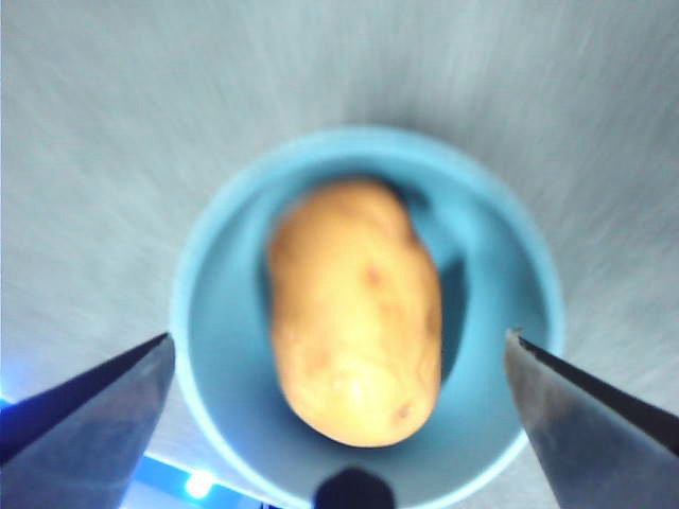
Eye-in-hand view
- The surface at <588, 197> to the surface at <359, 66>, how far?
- Best guess: 109mm.
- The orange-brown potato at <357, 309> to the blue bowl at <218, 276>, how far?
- Best guess: 57mm.
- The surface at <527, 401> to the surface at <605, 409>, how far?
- Best guess: 24mm.
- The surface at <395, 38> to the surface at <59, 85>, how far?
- Best guess: 145mm.
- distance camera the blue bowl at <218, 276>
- Its depth is about 172mm.
